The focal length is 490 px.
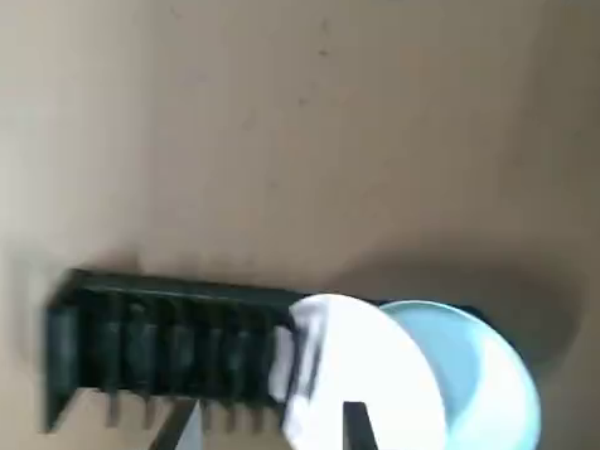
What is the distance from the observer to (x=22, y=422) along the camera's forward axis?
480mm

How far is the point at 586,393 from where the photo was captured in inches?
21.76

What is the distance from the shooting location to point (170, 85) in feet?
1.30

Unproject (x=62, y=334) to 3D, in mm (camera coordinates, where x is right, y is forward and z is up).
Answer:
(-196, 397, -91)

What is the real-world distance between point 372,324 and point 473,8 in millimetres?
273

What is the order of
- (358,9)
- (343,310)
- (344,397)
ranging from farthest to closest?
(344,397)
(343,310)
(358,9)

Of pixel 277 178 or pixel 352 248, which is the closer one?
pixel 277 178

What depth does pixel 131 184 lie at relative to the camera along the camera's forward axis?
0.42 metres

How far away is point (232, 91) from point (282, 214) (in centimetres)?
11.4

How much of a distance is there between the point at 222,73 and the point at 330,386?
299 mm

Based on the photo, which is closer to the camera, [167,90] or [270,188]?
[167,90]

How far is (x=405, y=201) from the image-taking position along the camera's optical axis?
45.2cm

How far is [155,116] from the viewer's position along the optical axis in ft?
1.32

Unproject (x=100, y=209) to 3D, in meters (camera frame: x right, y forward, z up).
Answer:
(-0.172, 0.422, 0.013)

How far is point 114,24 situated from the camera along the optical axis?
379 millimetres

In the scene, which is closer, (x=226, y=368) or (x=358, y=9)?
(x=358, y=9)

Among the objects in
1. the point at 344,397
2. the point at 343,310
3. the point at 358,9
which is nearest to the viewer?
the point at 358,9

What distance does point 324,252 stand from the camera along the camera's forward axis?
45.9 cm

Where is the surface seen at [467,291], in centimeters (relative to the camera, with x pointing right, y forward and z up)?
(16.9, 49.0, -6.8)

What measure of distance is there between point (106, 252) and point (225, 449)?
0.829 feet

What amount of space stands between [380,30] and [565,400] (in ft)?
1.51

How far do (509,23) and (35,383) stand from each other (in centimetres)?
54.4

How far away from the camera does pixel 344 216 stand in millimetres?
450
